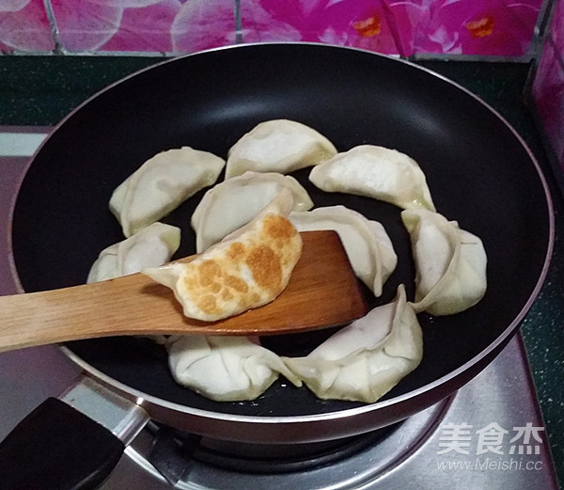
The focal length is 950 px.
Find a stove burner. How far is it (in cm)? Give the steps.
Position in the image: (285, 457)
Edge pixels: (144, 460), (423, 443)
Size in pixels = sqrt((423 - 144)**2 + (460 - 443)**2) = 280 px
True size ~ 15.1 cm
Distance from the camera = focal length * true size / size in pixels = 950 * 15.1 / 280 = 51.2 cm
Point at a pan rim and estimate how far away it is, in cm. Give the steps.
Position in the image: (338, 414)
Edge pixels: (19, 290), (553, 248)
Size in pixels = sqrt((553 - 19)**2 + (290 - 248)**2) = 536 px
True size ~ 25.4 cm
Distance from the camera = focal length * true size / size in pixels = 950 * 25.4 / 536 = 45.0 cm
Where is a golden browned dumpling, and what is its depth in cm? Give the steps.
Position in the image: (239, 266)
Edge pixels: (180, 302), (295, 229)
Size in pixels = sqrt((295 - 180)**2 + (302 - 229)**2) = 136 px
True size ~ 7.2 cm
Distance from the camera = focal length * true size / size in pixels = 950 * 7.2 / 136 = 50.3 cm
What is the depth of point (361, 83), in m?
0.660
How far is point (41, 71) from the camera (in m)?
0.708
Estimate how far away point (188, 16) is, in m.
0.668
